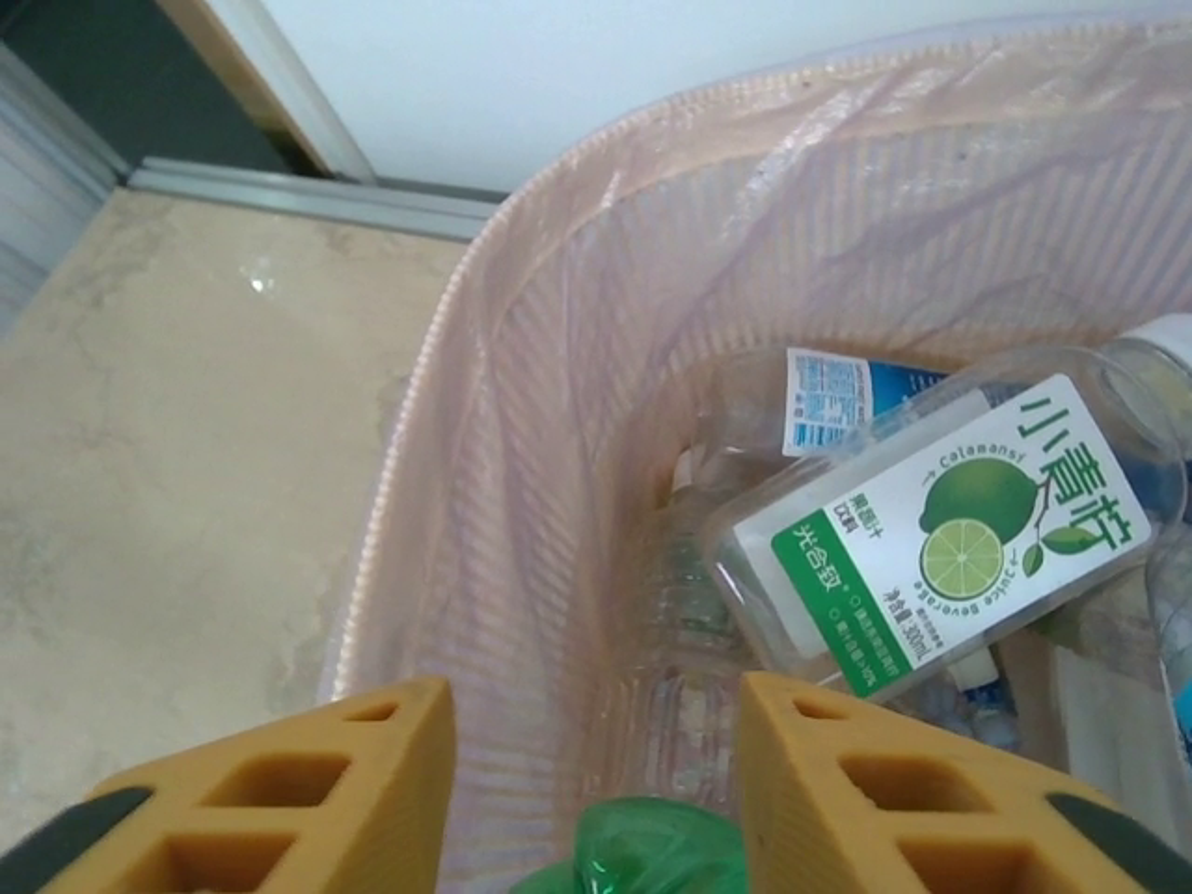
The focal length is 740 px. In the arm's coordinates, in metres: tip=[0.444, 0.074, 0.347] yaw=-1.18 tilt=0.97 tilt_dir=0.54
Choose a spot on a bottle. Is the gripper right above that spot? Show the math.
Bottle: pixel (1025, 479)
Spot straight below the gripper: (739, 802)
Offset right in the image ≈ 0.095 m
Offset up in the image ≈ 0.070 m
Image right, in the arm's axes = (cos(yaw), sin(yaw)) = (cos(-1.18), sin(-1.18)) = (0.381, -0.925)
Image up, in the arm's axes = (-sin(yaw), cos(yaw)) = (0.925, 0.381)
Move = offset right * image right + offset up * image up = 0.095 * (0.381, -0.925) + 0.070 * (0.925, 0.381) = (0.101, -0.061) m
New position = tip + move = (0.444, 0.074) + (0.101, -0.061) = (0.545, 0.013) m
Length of the move = sqrt(0.101^2 + (-0.061)^2) = 0.118 m
Lined up (within 0.02 m)? 0.118 >= 0.02, so no
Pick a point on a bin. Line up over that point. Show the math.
Bin: pixel (928, 205)
Spot straight below the gripper: (739, 802)
Offset right in the image ≈ 0.080 m
Offset up in the image ≈ 0.142 m
Image right, in the arm's axes = (cos(yaw), sin(yaw)) = (cos(-1.18), sin(-1.18)) = (0.381, -0.925)
Image up, in the arm's axes = (-sin(yaw), cos(yaw)) = (0.925, 0.381)
Move = offset right * image right + offset up * image up = 0.080 * (0.381, -0.925) + 0.142 * (0.925, 0.381) = (0.162, -0.020) m
New position = tip + move = (0.444, 0.074) + (0.162, -0.020) = (0.606, 0.054) m
Length of the move = sqrt(0.162^2 + (-0.020)^2) = 0.163 m
Already lined up (within 0.02 m)? 0.163 >= 0.02, so no
